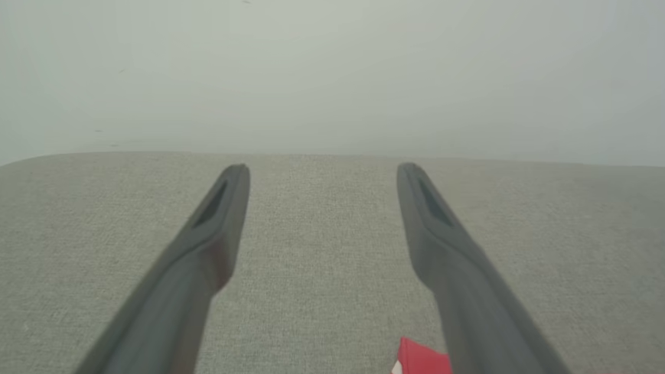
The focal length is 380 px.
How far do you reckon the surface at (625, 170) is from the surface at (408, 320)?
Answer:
40.8 centimetres
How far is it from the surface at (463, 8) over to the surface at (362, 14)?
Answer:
16.0 centimetres
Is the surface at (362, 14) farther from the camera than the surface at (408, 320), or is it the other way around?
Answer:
the surface at (362, 14)
